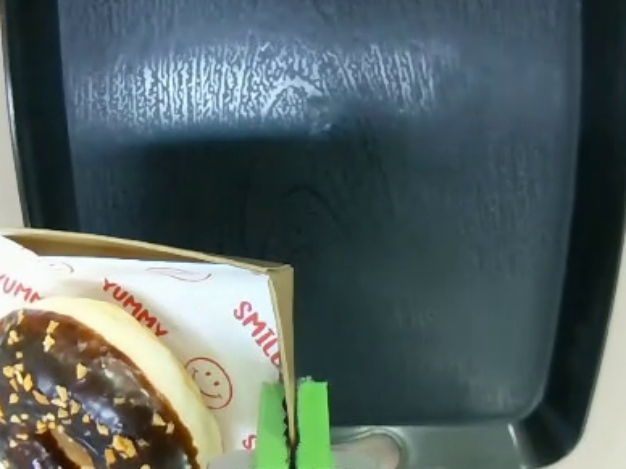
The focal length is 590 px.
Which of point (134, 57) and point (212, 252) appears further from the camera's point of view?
point (212, 252)

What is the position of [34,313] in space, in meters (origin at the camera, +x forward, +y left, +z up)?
(0.138, 0.072, -0.020)

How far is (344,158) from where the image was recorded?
0.881 ft

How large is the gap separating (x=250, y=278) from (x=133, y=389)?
0.129 ft

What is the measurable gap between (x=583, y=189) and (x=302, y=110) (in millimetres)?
141

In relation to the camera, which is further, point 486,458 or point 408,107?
point 486,458

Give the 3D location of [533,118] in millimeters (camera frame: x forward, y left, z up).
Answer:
(260, -104, 55)

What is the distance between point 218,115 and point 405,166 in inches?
3.53

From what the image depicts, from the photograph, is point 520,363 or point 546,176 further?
point 520,363

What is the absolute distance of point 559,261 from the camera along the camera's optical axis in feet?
0.923

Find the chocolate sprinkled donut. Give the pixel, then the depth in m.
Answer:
[78,410], 0.134 m

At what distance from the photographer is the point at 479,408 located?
0.309 metres

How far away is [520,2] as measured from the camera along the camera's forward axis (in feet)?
0.800

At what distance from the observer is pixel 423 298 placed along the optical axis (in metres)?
0.289

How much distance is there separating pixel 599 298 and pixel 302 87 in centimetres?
17.6

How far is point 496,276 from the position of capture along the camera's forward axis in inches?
11.20

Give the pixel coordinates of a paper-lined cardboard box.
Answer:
[170, 252]

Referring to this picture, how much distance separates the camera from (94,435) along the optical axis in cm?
13.5

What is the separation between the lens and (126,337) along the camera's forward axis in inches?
5.42
